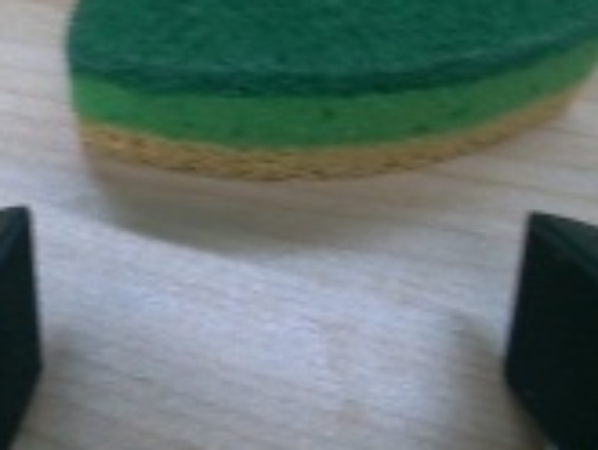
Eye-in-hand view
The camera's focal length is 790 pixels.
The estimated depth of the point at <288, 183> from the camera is 0.121 m.
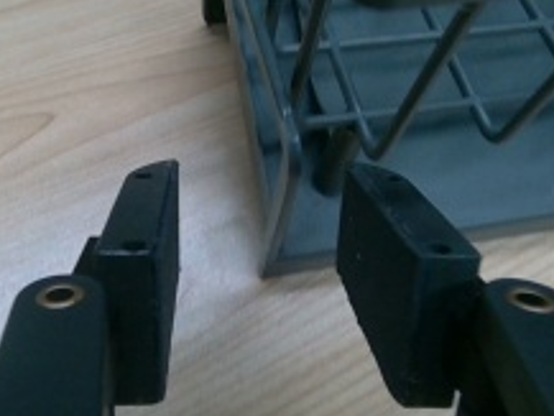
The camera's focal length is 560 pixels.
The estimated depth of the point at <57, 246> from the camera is 0.148 m.
